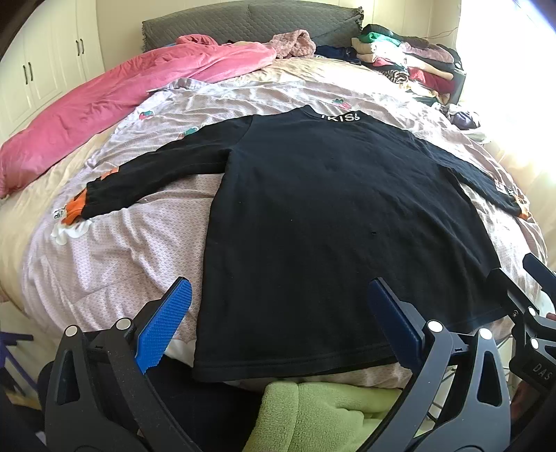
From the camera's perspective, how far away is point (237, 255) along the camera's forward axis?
21.1 cm

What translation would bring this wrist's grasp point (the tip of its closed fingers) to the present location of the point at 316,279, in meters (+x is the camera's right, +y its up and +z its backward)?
(0.038, -0.022, -0.072)

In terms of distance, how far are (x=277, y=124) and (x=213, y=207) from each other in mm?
232

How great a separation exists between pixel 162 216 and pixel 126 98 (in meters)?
0.706

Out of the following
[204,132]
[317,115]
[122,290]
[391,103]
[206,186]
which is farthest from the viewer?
[391,103]

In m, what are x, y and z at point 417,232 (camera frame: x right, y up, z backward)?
(0.179, -0.014, -0.232)

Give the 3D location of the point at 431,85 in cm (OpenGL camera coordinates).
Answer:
(129.7, 115.0, -117.2)

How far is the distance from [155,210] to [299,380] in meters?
0.255

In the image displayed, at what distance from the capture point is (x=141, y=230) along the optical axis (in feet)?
0.721

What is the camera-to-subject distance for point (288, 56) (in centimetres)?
128.8

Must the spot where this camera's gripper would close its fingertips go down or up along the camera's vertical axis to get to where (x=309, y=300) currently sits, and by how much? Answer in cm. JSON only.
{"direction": "down", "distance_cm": 4.0}

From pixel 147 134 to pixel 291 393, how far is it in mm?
522

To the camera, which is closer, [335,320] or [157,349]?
[157,349]

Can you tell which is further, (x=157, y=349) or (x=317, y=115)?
(x=317, y=115)

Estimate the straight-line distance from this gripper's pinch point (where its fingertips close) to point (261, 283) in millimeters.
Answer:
73

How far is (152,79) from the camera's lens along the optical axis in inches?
23.51

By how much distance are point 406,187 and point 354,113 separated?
0.235 metres

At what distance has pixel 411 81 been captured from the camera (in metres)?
1.206

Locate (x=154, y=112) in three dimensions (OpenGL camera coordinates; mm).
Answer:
(-388, 344, -532)

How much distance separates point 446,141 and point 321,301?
578 millimetres

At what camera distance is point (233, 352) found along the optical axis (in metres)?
0.162

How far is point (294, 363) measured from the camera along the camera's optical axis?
0.164 meters

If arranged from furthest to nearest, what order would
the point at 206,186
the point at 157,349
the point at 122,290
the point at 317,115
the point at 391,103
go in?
the point at 391,103, the point at 317,115, the point at 206,186, the point at 122,290, the point at 157,349

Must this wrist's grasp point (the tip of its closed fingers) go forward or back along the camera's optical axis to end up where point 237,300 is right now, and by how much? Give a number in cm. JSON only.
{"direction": "forward", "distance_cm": 5.6}

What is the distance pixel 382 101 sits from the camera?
592 mm

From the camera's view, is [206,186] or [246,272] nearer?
[246,272]

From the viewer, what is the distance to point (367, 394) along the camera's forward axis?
0.479ft
